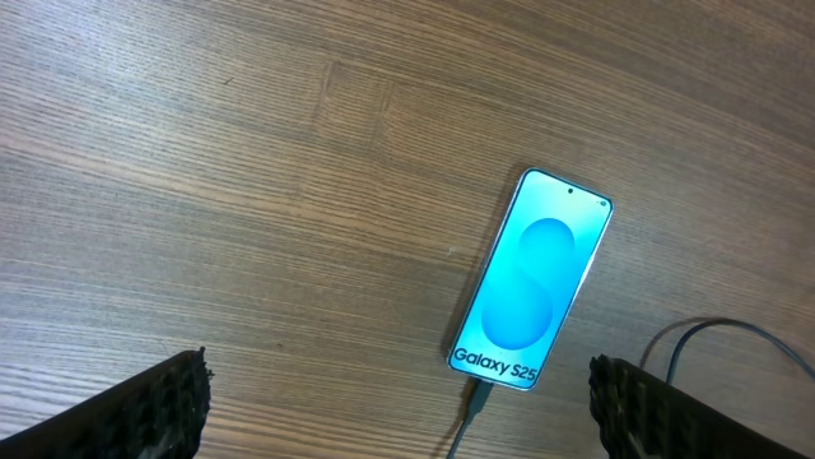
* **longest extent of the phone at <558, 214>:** 146 mm
